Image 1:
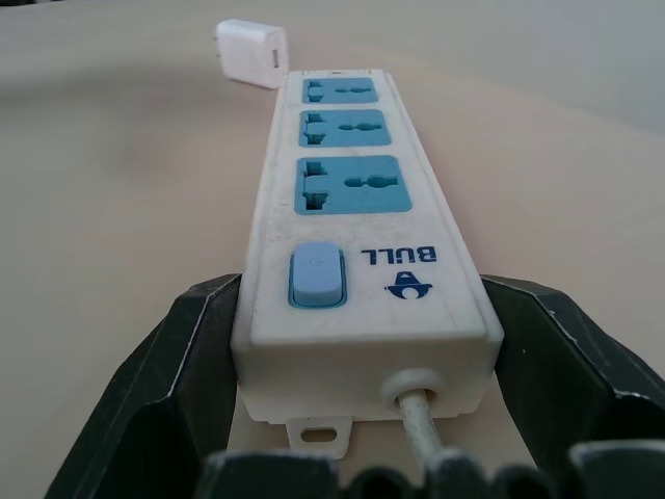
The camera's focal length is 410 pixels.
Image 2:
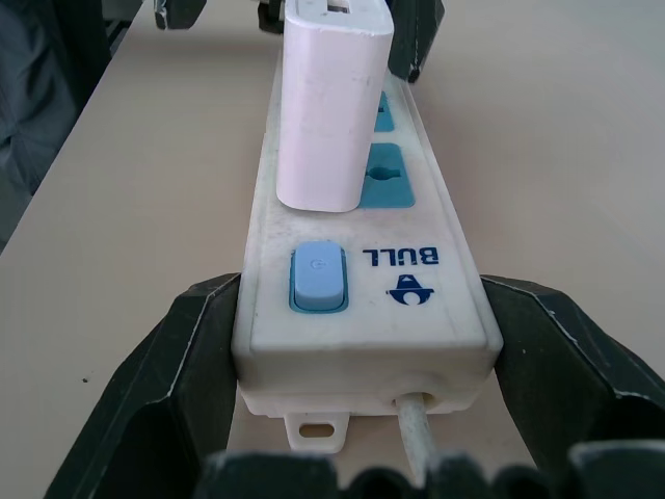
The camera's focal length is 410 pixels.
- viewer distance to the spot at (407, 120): 14.2 centimetres
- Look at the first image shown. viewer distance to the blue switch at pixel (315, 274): 8.4 centimetres
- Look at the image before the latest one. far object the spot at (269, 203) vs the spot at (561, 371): the spot at (269, 203)
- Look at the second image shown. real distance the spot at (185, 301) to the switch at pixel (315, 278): 2.7 centimetres
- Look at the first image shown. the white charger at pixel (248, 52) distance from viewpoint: 25.2 centimetres
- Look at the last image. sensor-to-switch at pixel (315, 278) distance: 8.7 centimetres
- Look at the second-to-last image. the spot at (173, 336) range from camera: 6.6 centimetres
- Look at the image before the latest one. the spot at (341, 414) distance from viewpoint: 9.1 centimetres
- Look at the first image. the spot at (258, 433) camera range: 10.8 centimetres
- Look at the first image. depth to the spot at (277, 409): 8.9 centimetres
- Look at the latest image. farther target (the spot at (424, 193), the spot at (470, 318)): the spot at (424, 193)
